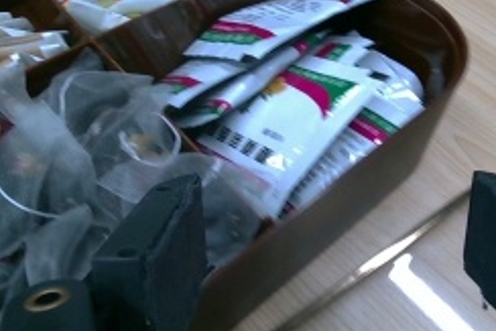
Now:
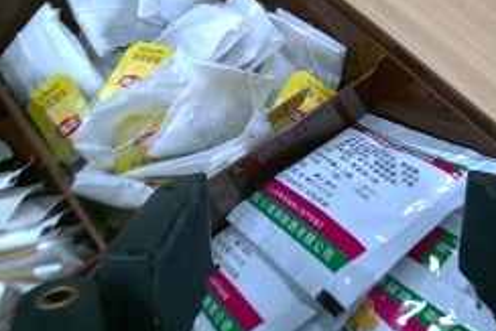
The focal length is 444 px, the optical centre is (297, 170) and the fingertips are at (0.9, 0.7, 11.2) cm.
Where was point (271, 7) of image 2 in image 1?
out of view
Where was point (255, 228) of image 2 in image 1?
[203, 49]
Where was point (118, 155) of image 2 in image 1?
out of view
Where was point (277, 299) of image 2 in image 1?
[213, 74]
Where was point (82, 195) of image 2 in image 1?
[74, 14]
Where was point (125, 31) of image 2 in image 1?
out of view
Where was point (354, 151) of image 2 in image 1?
[278, 3]
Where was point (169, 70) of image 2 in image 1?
out of view
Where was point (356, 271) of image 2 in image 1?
[268, 46]
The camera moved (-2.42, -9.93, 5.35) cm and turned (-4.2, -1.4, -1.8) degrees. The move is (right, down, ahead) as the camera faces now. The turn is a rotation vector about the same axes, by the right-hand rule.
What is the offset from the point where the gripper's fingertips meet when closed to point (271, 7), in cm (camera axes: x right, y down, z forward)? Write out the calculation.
In image 1: out of view, so can't triangulate
Depth ≈ 21.3 cm
Right of the camera = (x − centre x) × depth ÷ focal length = (271 − 297) × 21.3 ÷ 444 = -1.2 cm
Down from the camera = (y − centre y) × depth ÷ focal length = (7 − 170) × 21.3 ÷ 444 = -7.8 cm
From the fingertips = (right, down, depth) − fingertips = (-1.2, -7.8, 21.3) − (0.9, 0.7, 11.2) = (-2.1, -8.5, 10.1) cm
Between the fingers? no
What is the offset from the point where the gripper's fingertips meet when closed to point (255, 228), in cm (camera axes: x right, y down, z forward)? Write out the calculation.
In image 1: (203, 49)
Lens distortion: small
Without the rotation = (203, 49) rotated by (4.2, 1.4, 1.8) degrees = (217, 11)
Parallax in y = 11 − 228 = -217 px
Pixels from centre = 11 − 170 = -159 px
Depth = (focal length × move down − pixels from centre × move ahead) ÷ parallax = (444 × (-9.93) − (-159) × 5.35) ÷ (-217) = (-4408.92 − (-850.65)) ÷ (-217) = -3558.27 ÷ (-217) = 16.4 cm
Right of the camera = (x − centre x) × depth ÷ focal length = (255 − 297) × 16.4 ÷ 444 = -1.6 cm
Down from the camera = (y − centre y) × depth ÷ focal length = (228 − 170) × 16.4 ÷ 444 = 2.1 cm
From the fingertips = (right, down, depth) − fingertips = (-1.6, 2.1, 16.4) − (0.9, 0.7, 11.2) = (-2.5, 1.4, 5.2) cm
Between the fingers? no
